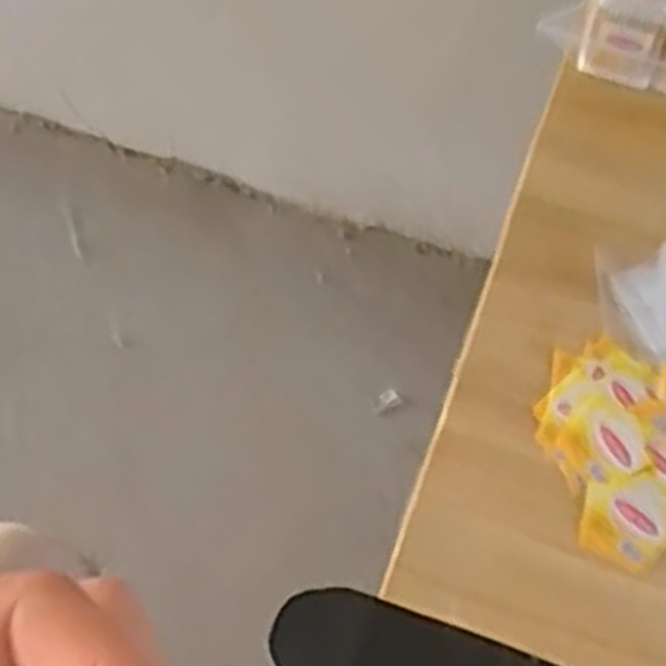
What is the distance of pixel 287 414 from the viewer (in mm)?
1258

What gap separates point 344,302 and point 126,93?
0.40 m

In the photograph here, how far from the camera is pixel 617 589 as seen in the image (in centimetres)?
60.6

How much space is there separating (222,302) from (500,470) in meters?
0.73

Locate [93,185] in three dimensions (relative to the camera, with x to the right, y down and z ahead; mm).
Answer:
(-309, -190, 1378)

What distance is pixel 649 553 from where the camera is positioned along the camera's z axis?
0.62 meters

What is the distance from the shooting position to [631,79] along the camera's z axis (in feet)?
2.69

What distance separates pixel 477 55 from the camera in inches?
50.01

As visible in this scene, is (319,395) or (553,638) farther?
(319,395)

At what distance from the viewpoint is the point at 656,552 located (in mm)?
619

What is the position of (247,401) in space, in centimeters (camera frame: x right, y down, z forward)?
(-10.1, 8.1, 127.3)

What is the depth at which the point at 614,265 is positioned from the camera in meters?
0.73

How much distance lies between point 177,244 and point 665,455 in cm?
83.0

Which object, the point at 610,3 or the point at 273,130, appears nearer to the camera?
the point at 610,3

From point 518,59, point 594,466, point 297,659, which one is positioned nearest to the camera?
point 297,659

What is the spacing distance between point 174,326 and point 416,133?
0.39 m

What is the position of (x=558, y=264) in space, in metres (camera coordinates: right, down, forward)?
(0.153, -0.047, 0.730)

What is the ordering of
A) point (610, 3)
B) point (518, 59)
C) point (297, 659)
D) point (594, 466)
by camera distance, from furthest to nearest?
point (518, 59)
point (610, 3)
point (594, 466)
point (297, 659)

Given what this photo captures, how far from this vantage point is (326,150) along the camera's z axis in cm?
137.4

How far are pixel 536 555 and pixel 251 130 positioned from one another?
2.913ft

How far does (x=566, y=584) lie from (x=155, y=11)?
3.155 ft

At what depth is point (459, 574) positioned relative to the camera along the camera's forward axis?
0.60 metres

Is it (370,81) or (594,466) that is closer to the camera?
(594,466)
